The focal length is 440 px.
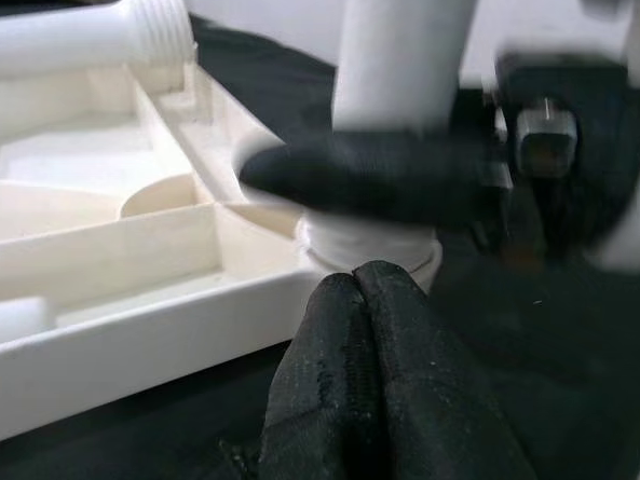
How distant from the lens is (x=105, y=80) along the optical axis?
13.55 inches

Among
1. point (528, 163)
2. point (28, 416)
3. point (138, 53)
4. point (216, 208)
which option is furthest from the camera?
point (138, 53)

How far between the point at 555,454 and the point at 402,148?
0.124 metres

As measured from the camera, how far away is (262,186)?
11.3 cm

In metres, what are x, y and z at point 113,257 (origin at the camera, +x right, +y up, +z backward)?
(-0.083, -0.007, -0.177)

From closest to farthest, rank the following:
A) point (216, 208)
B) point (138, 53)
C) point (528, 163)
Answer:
point (528, 163)
point (216, 208)
point (138, 53)

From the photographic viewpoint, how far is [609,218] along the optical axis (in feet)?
0.311

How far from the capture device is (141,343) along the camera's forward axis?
141 millimetres

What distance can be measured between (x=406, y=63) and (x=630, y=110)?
0.052m

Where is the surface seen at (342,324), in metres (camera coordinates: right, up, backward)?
(0.004, -0.014, -0.070)

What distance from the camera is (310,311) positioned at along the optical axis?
0.260 ft

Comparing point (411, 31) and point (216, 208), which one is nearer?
point (411, 31)

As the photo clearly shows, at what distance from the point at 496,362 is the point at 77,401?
0.514ft

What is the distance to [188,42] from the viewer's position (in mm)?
367

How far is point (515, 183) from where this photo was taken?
3.96 inches

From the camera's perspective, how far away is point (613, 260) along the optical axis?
9.9cm

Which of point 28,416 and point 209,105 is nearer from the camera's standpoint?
point 28,416

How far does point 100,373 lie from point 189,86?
0.293 m

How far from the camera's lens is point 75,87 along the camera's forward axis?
335 millimetres

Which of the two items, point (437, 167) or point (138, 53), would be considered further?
point (138, 53)

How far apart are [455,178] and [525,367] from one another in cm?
11.7

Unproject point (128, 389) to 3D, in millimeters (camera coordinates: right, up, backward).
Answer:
(-64, -51, -147)

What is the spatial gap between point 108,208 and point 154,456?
11.6cm
